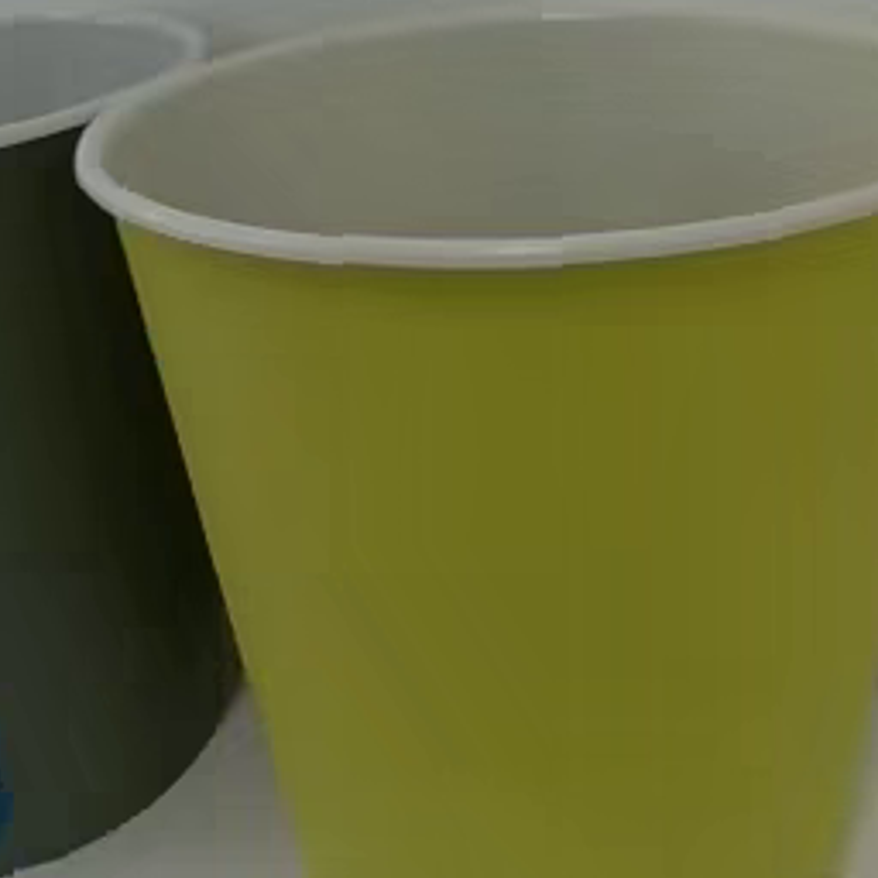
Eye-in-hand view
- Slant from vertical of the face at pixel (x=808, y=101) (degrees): 10°
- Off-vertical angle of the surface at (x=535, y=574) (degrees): 8°
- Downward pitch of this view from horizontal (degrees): 27°
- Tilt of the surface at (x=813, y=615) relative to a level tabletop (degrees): 83°
